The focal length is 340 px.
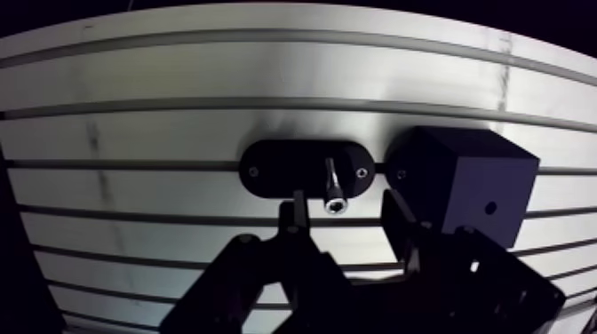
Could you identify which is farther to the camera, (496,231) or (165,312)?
(165,312)

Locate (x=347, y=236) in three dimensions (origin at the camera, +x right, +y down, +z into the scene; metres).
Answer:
(0.054, 0.058, 0.291)

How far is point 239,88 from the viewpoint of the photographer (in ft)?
0.79

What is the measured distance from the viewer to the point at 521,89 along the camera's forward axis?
0.786ft

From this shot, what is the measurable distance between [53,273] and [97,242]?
0.10 meters

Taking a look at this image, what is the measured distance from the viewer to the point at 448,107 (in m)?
0.25

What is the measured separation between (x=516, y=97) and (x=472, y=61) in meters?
0.06

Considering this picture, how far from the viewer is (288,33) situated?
9.13 inches

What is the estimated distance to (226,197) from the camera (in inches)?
10.83

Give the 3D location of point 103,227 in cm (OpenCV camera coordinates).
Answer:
(-17.2, 5.4, 28.7)

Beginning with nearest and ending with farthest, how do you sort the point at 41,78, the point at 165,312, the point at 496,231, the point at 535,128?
the point at 496,231
the point at 41,78
the point at 535,128
the point at 165,312

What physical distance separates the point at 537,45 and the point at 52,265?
0.54 m

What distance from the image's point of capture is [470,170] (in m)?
0.19

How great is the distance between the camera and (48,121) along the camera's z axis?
246 millimetres

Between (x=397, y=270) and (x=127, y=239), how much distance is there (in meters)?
0.26

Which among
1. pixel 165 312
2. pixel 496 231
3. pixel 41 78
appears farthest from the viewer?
pixel 165 312

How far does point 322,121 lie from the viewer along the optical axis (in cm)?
25.2

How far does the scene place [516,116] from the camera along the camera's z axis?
254mm

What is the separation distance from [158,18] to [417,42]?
19.5 centimetres

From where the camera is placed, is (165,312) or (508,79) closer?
(508,79)

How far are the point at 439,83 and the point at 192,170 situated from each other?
20.7 cm

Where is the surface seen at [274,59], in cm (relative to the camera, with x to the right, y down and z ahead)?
(-0.8, -7.9, 23.4)

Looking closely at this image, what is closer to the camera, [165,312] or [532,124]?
[532,124]
